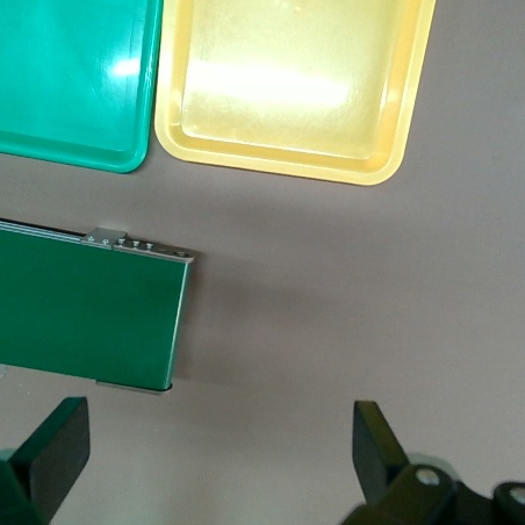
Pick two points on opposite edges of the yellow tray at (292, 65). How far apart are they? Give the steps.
Actual size ≈ 26.3 cm
Opposite edges: (161, 56), (418, 77)
Apparent size = √((418 - 161)² + (77 - 56)²) = 258 px
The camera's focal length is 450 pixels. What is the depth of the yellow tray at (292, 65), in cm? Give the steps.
Distance = focal length × actual size / apparent size = 450 × 26.3 / 258 = 45.9 cm
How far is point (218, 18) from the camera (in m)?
0.47
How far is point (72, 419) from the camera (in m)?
0.14
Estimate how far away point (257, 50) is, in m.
0.47
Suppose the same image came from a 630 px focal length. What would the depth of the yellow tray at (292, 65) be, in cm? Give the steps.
Distance = focal length × actual size / apparent size = 630 × 26.3 / 258 = 64.2 cm
